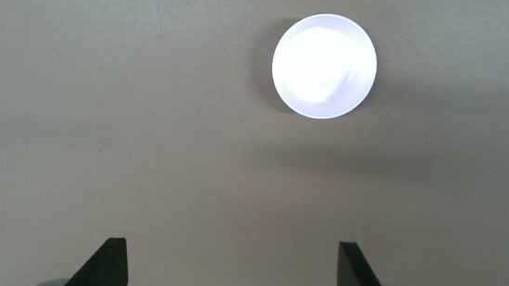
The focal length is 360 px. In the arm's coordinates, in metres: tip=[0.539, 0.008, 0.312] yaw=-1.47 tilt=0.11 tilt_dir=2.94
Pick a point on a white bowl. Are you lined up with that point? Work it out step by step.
White bowl: pixel (325, 55)
Going straight down, the gripper lands at: (255, 127)
Error right in the picture ≈ 0.088 m
Error up in the picture ≈ 0.093 m
Picture right, in the arm's axes = (cos(yaw), sin(yaw)) = (cos(-1.47), sin(-1.47)) = (0.101, -0.995)
Picture up, in the arm's axes = (-sin(yaw), cos(yaw)) = (0.995, 0.101)
Move = error right * picture right + error up * picture up = 0.088 * (0.101, -0.995) + 0.093 * (0.995, 0.101) = (0.101, -0.078) m
Target = tip + move = (0.539, 0.008) + (0.101, -0.078) = (0.640, -0.070) m
Distance to move = sqrt(0.101^2 + (-0.078)^2) = 0.128 m
Lined up (within 0.02 m)? 0.128 >= 0.02, so no
